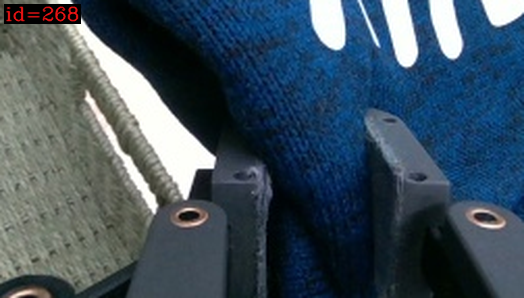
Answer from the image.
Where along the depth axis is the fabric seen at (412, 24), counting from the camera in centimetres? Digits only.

11.7

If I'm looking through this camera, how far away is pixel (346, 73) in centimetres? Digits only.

8.9

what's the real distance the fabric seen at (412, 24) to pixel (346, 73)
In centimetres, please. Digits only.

4.1

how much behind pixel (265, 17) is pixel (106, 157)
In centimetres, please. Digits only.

15.9

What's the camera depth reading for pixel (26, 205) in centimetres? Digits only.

27.6

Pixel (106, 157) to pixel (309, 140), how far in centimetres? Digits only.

18.0

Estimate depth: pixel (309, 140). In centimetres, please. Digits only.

8.2

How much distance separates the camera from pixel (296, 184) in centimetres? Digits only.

8.4

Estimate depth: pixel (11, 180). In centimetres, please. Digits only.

28.1

